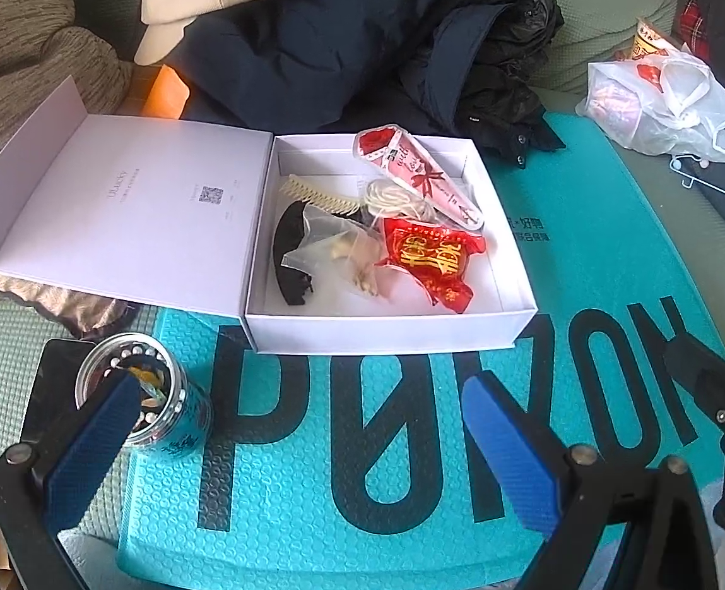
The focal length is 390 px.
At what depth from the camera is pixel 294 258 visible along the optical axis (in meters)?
0.304

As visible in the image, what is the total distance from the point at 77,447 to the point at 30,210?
307 millimetres

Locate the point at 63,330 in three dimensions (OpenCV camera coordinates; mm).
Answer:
(-290, 43, 299)

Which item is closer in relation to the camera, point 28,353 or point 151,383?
point 151,383

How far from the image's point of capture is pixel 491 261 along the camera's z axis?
36.8cm

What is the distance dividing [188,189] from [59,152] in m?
0.161

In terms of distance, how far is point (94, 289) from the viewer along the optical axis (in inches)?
9.16

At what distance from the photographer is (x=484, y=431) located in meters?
0.100

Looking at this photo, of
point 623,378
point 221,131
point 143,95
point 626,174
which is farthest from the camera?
point 626,174

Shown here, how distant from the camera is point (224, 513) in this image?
0.237 meters

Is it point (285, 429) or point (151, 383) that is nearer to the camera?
point (151, 383)

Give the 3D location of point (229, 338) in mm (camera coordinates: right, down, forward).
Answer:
(-112, 39, 316)

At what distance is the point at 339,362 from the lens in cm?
31.3

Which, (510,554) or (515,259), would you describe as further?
(515,259)

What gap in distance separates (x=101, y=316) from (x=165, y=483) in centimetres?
16.8

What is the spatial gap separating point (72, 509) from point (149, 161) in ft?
1.096

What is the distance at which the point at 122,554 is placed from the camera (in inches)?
7.98

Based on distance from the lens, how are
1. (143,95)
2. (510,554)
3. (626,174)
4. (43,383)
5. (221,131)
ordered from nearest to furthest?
(510,554), (43,383), (221,131), (143,95), (626,174)

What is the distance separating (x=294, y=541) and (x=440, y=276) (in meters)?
0.241

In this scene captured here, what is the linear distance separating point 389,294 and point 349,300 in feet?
0.117

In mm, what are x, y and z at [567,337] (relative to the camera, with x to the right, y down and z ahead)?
(200, 44, 339)

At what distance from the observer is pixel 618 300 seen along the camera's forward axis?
0.365 meters

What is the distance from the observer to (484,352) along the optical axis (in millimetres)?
326
